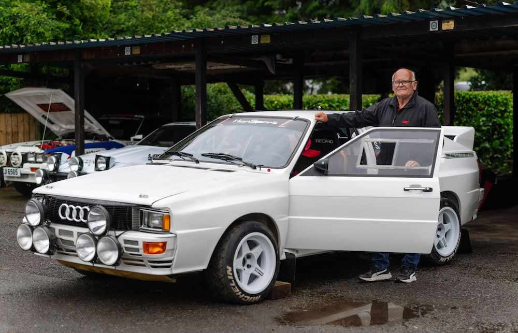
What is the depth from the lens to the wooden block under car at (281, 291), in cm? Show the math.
Edge pixels: (270, 291), (291, 291)
Physical span parallel to the image plane: about 17.0 cm
Span in the image = 291 - 270 = 21 px
Focal length: about 710 px
Distance = focal length * physical span / span in the image = 710 * 17.0 / 21 = 574.8 cm
